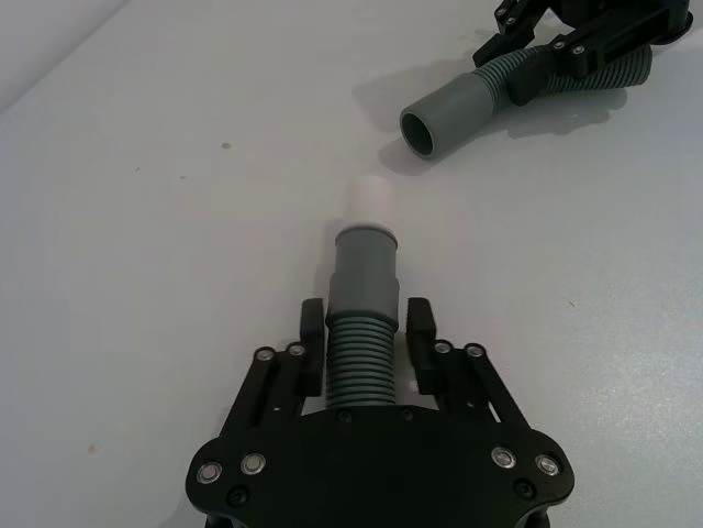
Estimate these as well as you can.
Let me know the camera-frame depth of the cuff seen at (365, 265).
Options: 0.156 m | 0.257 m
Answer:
0.156 m
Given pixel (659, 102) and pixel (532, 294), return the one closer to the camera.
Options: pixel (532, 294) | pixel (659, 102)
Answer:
pixel (532, 294)
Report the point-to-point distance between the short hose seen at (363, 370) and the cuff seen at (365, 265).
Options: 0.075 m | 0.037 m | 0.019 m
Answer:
0.037 m
